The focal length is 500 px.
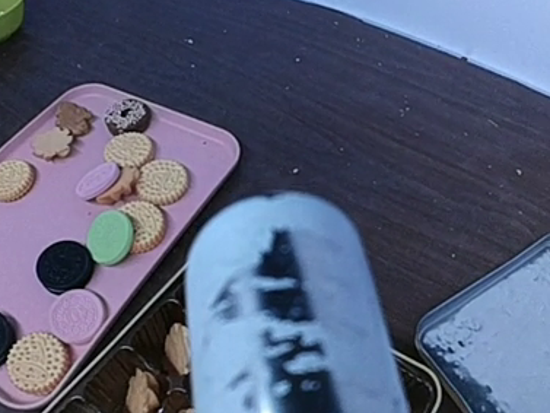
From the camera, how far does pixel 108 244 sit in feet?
1.225

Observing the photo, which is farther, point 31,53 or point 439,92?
point 31,53

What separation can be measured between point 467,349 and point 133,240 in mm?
268

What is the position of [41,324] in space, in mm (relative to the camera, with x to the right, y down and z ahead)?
(-176, 91, 340)

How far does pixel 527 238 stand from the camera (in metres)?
0.403

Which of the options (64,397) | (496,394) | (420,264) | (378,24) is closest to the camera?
(64,397)

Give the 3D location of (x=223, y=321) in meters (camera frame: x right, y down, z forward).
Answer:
(-0.008, 0.019, 0.079)

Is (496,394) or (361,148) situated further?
(361,148)

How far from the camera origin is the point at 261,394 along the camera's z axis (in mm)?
69

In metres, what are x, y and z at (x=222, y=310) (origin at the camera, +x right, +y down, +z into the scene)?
(-0.009, 0.017, 0.081)

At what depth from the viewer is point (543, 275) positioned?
37.5 centimetres

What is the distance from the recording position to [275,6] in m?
0.650

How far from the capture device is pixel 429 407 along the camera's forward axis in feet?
0.861

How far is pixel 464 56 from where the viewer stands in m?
0.601

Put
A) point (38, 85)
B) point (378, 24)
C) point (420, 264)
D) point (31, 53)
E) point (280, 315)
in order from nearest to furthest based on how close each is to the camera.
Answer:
point (280, 315), point (420, 264), point (38, 85), point (31, 53), point (378, 24)

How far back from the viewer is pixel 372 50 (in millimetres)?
583

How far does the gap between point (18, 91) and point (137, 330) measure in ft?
1.259

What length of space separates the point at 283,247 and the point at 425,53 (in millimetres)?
569

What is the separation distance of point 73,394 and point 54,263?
0.439 ft

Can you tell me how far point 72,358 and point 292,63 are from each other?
399 mm

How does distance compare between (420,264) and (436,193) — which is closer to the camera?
(420,264)

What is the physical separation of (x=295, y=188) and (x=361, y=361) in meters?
0.366

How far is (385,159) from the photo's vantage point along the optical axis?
0.461 meters
